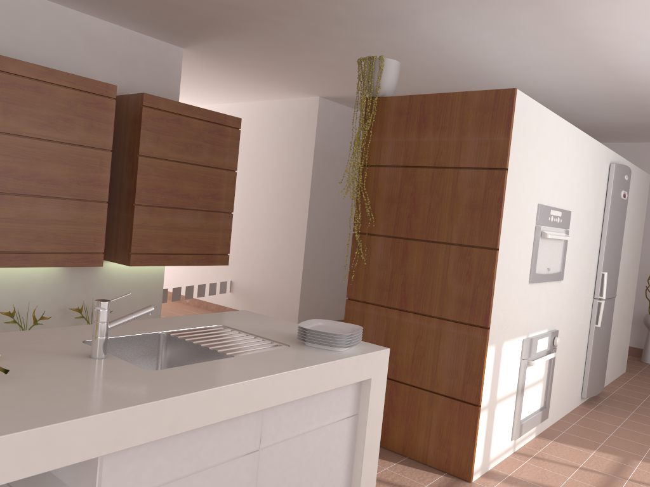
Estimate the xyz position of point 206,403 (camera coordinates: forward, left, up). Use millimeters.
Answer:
(1484, 312, -422)

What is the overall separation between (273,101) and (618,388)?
445cm

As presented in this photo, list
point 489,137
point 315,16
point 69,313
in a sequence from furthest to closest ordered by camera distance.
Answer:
1. point 69,313
2. point 315,16
3. point 489,137

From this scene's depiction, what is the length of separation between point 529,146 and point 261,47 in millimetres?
2228

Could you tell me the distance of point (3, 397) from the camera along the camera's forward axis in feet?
4.22

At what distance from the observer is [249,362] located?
178 cm

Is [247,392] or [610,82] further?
[610,82]

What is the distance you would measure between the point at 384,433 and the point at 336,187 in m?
3.44

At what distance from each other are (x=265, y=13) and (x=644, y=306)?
554 cm

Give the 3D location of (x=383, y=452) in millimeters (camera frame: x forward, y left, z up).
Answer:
(3140, -324, -1167)

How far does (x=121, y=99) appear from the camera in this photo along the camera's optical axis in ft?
13.2

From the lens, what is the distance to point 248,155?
6.46 meters

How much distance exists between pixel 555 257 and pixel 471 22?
1517 millimetres

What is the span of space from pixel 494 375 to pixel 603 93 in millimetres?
2880

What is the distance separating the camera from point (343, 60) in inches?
172

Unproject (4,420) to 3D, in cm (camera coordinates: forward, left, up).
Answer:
(117, 66, -37)

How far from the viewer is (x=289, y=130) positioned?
19.9 feet

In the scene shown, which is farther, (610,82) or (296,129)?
(296,129)

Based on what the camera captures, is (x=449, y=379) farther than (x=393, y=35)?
No

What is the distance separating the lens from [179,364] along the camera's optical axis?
6.69ft

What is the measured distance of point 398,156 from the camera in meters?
3.18

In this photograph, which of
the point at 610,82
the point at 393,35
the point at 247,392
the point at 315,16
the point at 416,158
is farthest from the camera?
the point at 610,82

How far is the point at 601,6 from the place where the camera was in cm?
290
